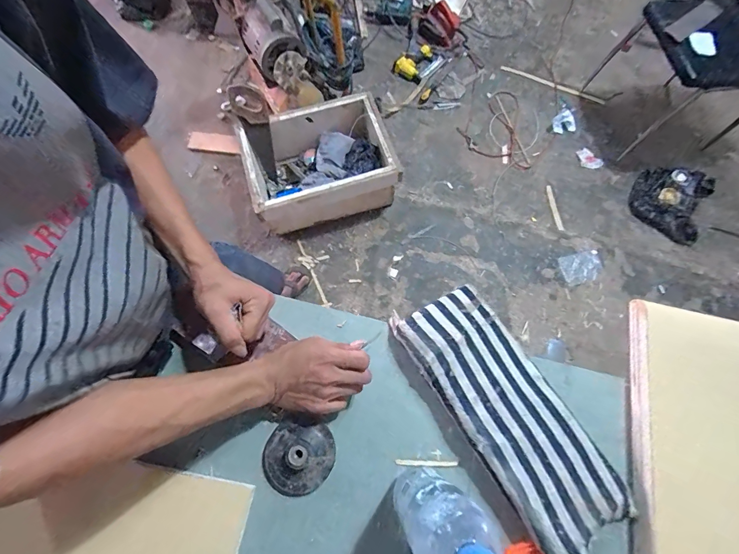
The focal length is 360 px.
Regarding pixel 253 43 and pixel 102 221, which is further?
pixel 253 43

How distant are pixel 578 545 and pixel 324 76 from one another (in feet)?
5.045

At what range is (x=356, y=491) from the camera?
1.447 ft

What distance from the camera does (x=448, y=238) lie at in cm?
146.0

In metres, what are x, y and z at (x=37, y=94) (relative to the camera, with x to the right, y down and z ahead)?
(-0.197, -0.109, 0.216)

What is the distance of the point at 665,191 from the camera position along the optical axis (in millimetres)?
1513

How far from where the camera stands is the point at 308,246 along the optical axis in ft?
4.780

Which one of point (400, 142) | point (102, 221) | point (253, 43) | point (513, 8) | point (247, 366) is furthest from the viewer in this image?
point (513, 8)

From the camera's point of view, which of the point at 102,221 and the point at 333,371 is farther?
the point at 333,371

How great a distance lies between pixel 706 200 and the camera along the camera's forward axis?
1.574m

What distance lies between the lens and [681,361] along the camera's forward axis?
533mm

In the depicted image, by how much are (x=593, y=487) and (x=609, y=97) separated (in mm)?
1974

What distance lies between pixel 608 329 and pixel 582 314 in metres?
0.105

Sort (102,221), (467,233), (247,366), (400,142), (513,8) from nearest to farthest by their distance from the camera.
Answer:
(102,221) < (247,366) < (467,233) < (400,142) < (513,8)

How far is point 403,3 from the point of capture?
1822 mm

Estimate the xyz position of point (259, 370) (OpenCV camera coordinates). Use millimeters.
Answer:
(-125, 106, 412)

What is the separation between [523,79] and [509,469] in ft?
6.155

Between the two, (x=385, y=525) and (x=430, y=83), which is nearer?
(x=385, y=525)

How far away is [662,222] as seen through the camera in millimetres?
1503

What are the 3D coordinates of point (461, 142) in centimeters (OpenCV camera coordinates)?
(41.7, -61.2, 164.7)

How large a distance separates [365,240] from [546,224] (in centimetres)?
75.6

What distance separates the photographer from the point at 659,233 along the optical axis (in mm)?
1504

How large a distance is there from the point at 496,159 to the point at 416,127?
38.8cm
